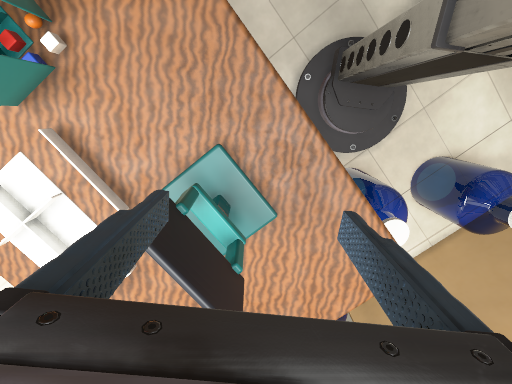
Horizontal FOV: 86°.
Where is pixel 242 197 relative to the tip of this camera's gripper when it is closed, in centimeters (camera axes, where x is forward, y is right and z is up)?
(31.0, -2.5, 0.7)

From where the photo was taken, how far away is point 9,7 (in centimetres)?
43.9

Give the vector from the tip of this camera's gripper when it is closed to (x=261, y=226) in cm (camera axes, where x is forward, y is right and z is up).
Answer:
(32.8, 1.1, -4.9)

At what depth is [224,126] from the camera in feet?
1.626

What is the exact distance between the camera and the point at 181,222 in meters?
0.339

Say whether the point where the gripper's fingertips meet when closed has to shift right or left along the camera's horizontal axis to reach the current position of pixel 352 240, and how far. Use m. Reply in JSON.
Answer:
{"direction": "right", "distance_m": 0.064}

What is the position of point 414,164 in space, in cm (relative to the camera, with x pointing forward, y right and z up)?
(133.6, 76.8, 13.3)

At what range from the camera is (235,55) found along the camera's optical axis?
0.463 metres

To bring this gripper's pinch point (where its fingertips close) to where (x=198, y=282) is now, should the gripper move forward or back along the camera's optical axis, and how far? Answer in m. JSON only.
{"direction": "forward", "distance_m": 0.079}

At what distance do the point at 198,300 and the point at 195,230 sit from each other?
0.103m

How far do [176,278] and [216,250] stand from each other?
0.107 metres

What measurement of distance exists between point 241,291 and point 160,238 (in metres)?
0.137

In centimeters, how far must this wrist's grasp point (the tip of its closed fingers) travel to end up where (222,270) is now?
16.9

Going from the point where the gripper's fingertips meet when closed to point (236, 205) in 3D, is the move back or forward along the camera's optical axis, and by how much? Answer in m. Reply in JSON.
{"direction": "forward", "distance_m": 0.315}

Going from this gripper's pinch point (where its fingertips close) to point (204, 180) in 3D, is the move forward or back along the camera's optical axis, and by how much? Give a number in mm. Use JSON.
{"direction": "forward", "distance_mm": 300}

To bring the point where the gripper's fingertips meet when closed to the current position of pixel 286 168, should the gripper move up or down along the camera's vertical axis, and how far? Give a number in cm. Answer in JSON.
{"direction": "up", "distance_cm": 6.2}

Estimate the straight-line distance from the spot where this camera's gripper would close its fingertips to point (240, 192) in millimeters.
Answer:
309

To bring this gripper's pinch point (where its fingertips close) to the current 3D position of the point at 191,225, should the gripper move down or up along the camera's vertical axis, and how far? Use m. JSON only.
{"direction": "down", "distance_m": 0.026}

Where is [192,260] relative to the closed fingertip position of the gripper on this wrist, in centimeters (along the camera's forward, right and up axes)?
(9.7, -7.0, -5.8)

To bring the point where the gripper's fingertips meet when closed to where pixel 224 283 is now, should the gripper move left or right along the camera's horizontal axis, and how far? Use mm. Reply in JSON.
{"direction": "left", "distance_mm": 38}
